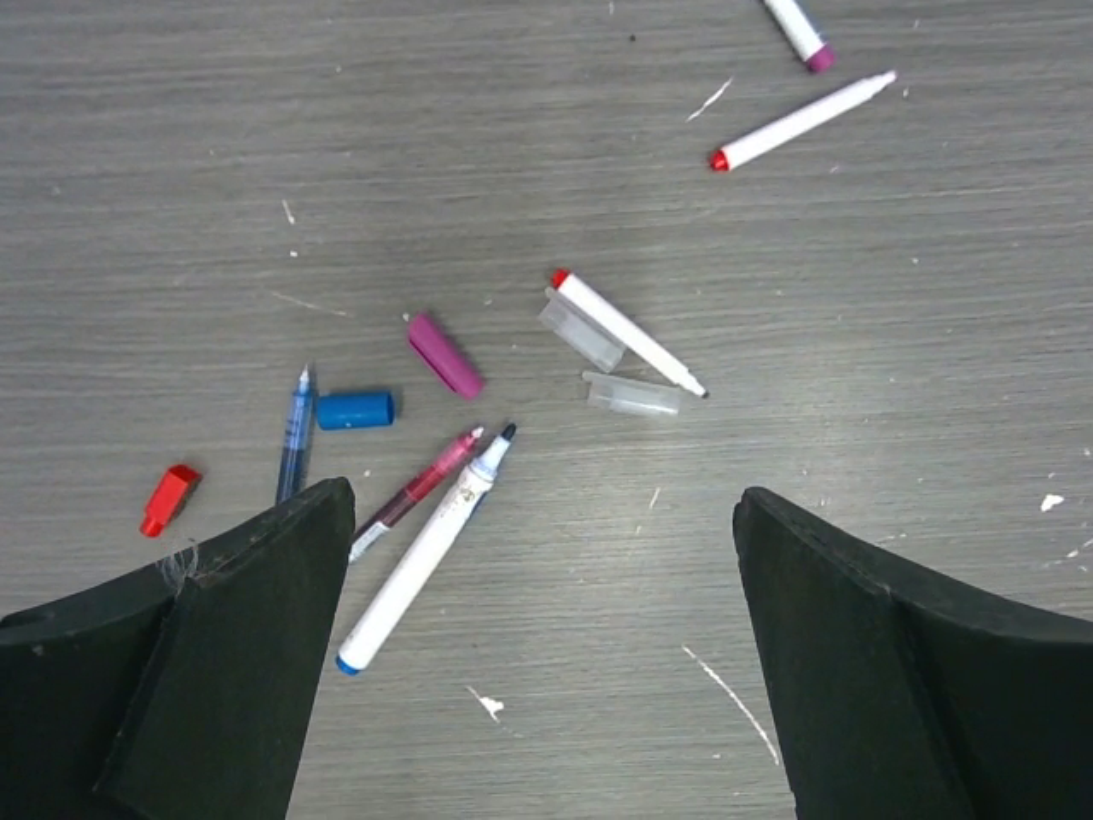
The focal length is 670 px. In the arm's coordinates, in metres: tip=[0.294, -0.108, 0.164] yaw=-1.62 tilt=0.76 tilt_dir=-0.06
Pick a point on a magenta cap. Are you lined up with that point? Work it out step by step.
Magenta cap: at (438, 351)
Spot straight below the gripper: (537, 411)
Gap right in the picture ≈ -0.042 m
Gap up in the picture ≈ 0.027 m
Picture right, in the arm's axes = (cos(yaw), sin(yaw)) = (cos(-1.62), sin(-1.62)) = (-0.049, -0.999)
Picture up, in the arm's axes = (-sin(yaw), cos(yaw)) = (0.999, -0.049)
Move = gap right · picture right + gap up · picture up = -0.042 · (-0.049, -0.999) + 0.027 · (0.999, -0.049) = (0.029, 0.041) m
Goal = tip + move = (0.294, -0.108) + (0.029, 0.041) = (0.323, -0.067) m
Length of the move = √(0.029² + 0.041²) = 0.050 m
Lined up (within 0.02 m)? 0.050 ≥ 0.02, so no
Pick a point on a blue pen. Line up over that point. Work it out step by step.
Blue pen: at (301, 410)
Spot straight below the gripper: (537, 411)
Gap right in the picture ≈ -0.103 m
Gap up in the picture ≈ 0.000 m
Picture right, in the arm's axes = (cos(yaw), sin(yaw)) = (cos(-1.62), sin(-1.62)) = (-0.049, -0.999)
Picture up, in the arm's axes = (-sin(yaw), cos(yaw)) = (0.999, -0.049)
Move = gap right · picture right + gap up · picture up = -0.103 · (-0.049, -0.999) + 0.000 · (0.999, -0.049) = (0.005, 0.103) m
Goal = tip + move = (0.294, -0.108) + (0.005, 0.103) = (0.299, -0.005) m
Length of the move = √(0.005² + 0.103²) = 0.103 m
Lined up already (within 0.02 m)? 0.103 ≥ 0.02, so no
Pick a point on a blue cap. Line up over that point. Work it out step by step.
Blue cap: at (339, 410)
Spot straight below the gripper: (537, 411)
Gap right in the picture ≈ -0.085 m
Gap up in the picture ≈ 0.001 m
Picture right, in the arm's axes = (cos(yaw), sin(yaw)) = (cos(-1.62), sin(-1.62)) = (-0.049, -0.999)
Picture up, in the arm's axes = (-sin(yaw), cos(yaw)) = (0.999, -0.049)
Move = gap right · picture right + gap up · picture up = -0.085 · (-0.049, -0.999) + 0.001 · (0.999, -0.049) = (0.005, 0.085) m
Goal = tip + move = (0.294, -0.108) + (0.005, 0.085) = (0.299, -0.023) m
Length of the move = √(0.005² + 0.085²) = 0.085 m
Lined up already (within 0.02 m)? 0.085 ≥ 0.02, so no
